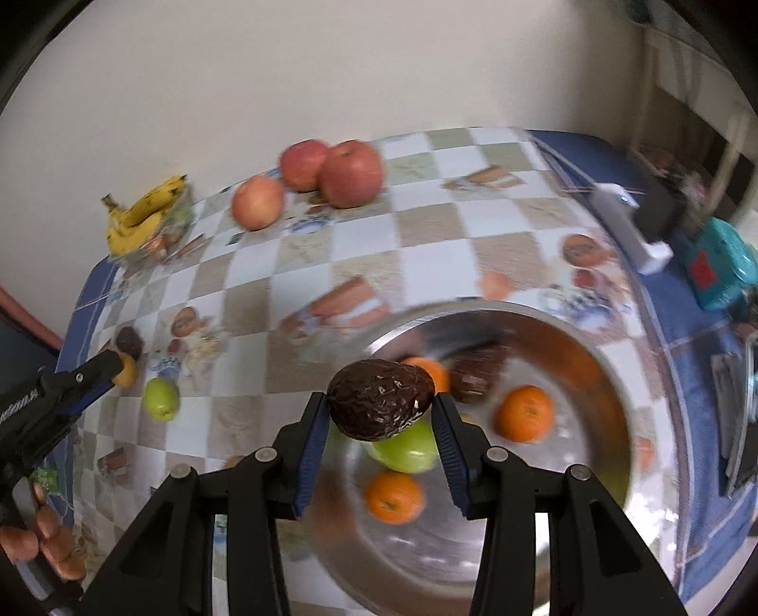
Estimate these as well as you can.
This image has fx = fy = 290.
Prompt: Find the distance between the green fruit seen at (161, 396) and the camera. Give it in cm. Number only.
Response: 22.8

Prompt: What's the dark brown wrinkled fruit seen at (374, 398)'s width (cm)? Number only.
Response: 4.5

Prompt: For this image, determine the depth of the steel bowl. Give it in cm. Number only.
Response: 15.2

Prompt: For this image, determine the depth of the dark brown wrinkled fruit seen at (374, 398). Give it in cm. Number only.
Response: 11.1

